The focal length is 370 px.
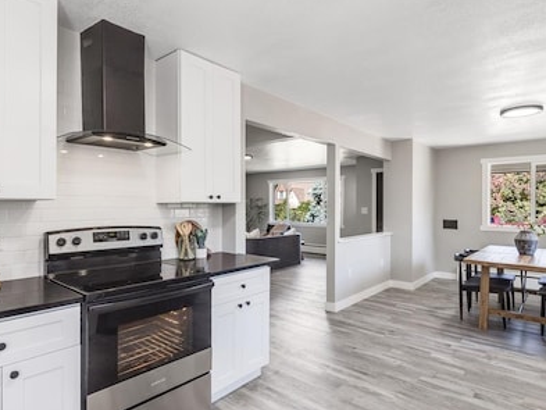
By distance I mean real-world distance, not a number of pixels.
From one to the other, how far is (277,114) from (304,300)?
9.41ft

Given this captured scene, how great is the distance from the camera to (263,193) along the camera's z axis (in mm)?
11343

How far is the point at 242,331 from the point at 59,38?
7.62ft

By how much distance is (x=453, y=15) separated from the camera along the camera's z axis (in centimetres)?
217

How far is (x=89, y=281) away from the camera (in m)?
2.01

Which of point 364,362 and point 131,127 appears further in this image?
point 364,362

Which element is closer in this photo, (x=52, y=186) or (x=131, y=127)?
(x=52, y=186)

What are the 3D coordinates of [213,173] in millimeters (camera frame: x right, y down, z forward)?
(-473, -248, 2814)

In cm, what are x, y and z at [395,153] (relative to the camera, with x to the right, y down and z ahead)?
(201, -86, 626)

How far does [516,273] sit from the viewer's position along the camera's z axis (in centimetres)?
627

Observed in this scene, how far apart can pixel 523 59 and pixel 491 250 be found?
297 cm

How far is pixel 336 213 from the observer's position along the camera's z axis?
4.91m

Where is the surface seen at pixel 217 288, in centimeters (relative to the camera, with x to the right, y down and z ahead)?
(-38, 56, 243)

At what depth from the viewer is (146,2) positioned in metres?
1.96

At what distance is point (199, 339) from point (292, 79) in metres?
2.24

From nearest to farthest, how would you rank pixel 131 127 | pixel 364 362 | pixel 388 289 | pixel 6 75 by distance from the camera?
pixel 6 75 → pixel 131 127 → pixel 364 362 → pixel 388 289

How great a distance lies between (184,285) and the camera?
214 cm

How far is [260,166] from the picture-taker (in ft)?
31.8

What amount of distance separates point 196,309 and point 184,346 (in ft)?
0.75

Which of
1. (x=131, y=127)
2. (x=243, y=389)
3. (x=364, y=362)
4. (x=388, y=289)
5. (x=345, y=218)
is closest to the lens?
(x=131, y=127)

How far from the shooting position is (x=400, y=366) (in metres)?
3.26

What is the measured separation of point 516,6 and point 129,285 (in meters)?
2.58

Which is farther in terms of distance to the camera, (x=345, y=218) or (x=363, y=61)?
(x=345, y=218)
